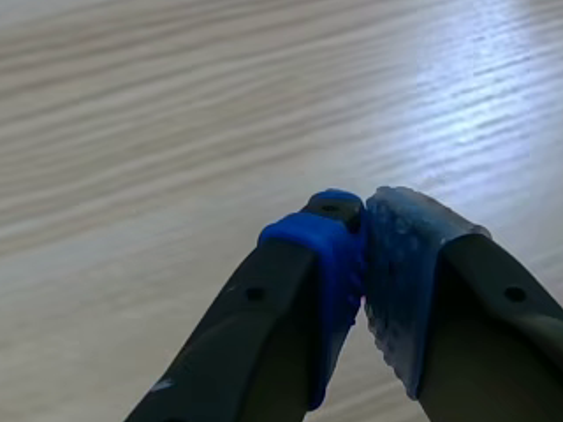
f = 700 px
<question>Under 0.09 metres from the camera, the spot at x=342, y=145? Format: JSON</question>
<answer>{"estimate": false}</answer>
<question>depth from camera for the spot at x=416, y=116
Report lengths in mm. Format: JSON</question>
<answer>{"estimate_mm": 211}</answer>
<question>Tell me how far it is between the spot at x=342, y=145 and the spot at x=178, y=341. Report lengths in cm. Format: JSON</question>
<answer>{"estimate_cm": 7.4}</answer>
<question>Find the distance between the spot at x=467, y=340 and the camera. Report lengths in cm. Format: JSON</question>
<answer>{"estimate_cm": 8.8}</answer>
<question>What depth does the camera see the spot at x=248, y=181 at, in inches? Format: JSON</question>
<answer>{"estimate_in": 8.0}</answer>
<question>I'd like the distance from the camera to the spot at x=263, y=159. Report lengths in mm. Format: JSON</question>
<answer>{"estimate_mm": 206}</answer>
